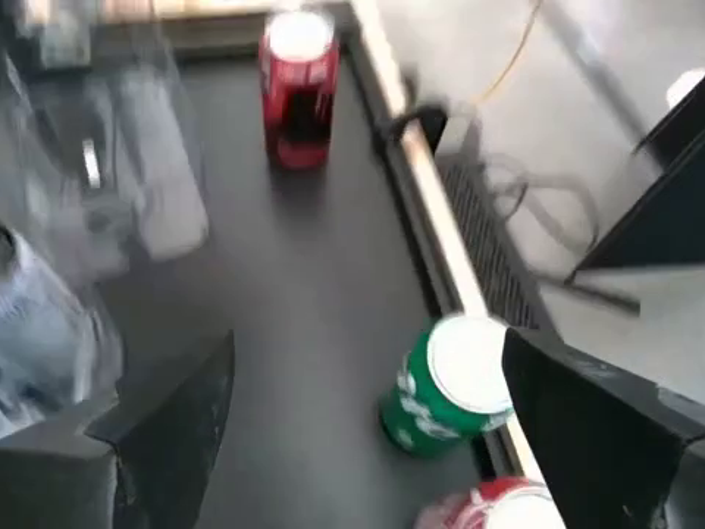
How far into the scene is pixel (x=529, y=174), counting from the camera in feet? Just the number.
5
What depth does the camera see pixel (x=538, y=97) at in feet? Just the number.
6
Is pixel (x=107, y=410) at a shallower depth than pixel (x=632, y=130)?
Yes
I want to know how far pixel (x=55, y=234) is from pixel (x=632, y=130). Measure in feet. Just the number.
6
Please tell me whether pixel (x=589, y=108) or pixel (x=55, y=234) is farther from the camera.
pixel (x=589, y=108)
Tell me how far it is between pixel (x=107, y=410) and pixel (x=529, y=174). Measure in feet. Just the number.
6
